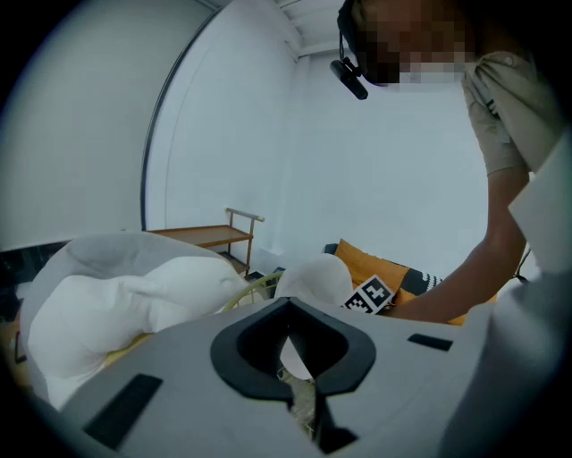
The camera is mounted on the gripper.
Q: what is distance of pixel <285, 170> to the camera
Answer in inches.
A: 50.6in
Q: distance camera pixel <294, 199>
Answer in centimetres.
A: 127.2cm
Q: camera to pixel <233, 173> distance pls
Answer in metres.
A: 0.941m
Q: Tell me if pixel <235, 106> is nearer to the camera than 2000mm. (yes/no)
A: yes
